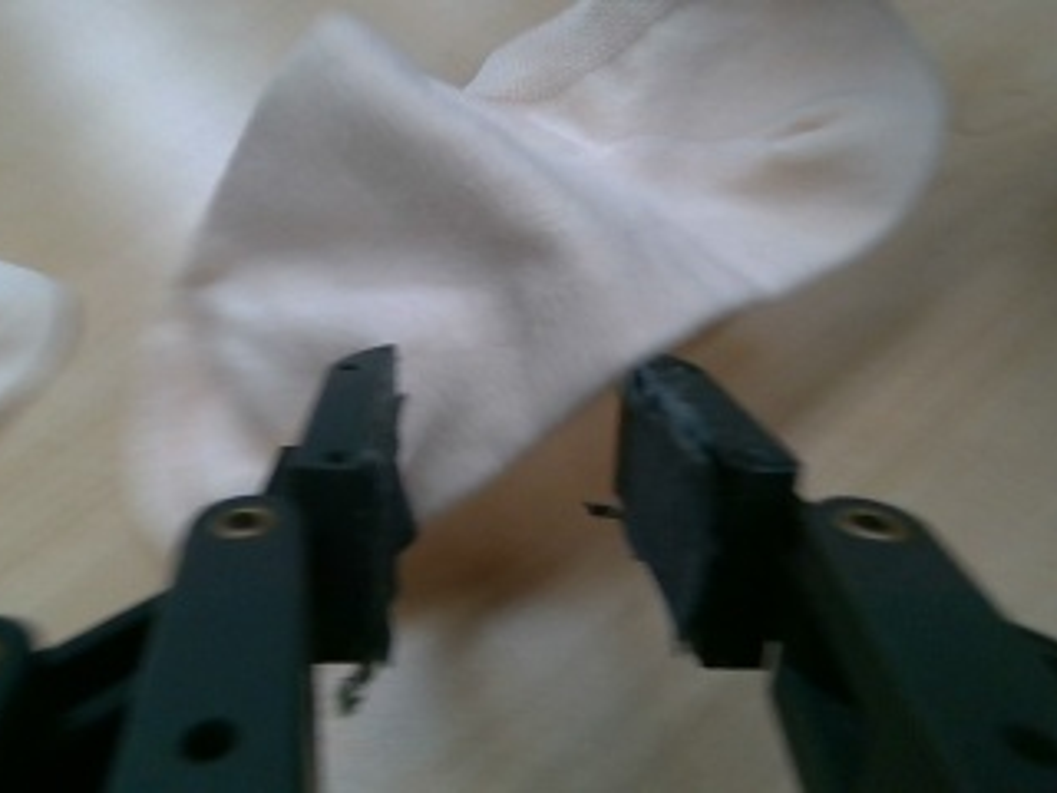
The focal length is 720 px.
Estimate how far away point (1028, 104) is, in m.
0.180
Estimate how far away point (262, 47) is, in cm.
25.6
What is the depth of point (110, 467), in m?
0.160
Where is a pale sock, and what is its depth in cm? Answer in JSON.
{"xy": [520, 223], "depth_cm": 11.9}
